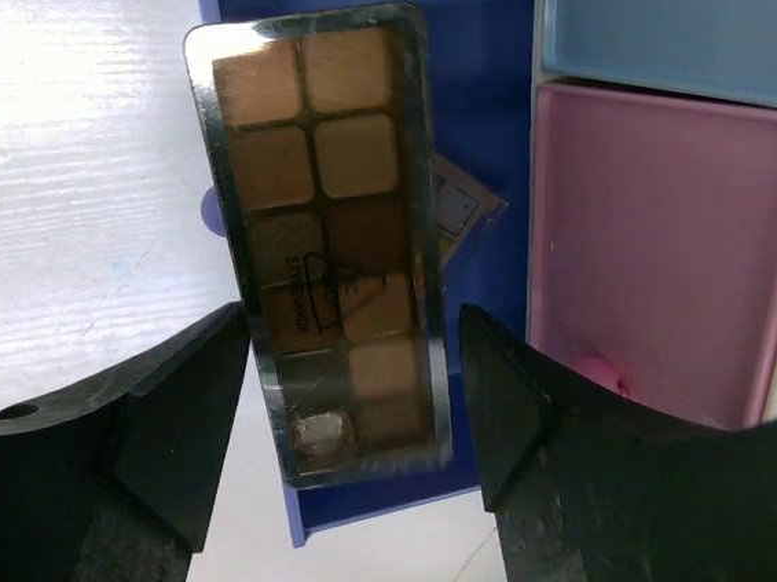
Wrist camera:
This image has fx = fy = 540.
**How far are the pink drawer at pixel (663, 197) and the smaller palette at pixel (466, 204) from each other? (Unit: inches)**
4.8 in.

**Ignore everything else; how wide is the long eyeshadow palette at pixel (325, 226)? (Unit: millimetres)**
48 mm.

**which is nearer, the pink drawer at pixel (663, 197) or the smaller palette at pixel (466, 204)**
The pink drawer.

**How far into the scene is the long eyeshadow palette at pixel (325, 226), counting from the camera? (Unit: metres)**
0.124 m.

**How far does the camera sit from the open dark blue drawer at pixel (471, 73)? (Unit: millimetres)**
216 mm.

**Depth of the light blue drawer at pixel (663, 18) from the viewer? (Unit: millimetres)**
100 mm.

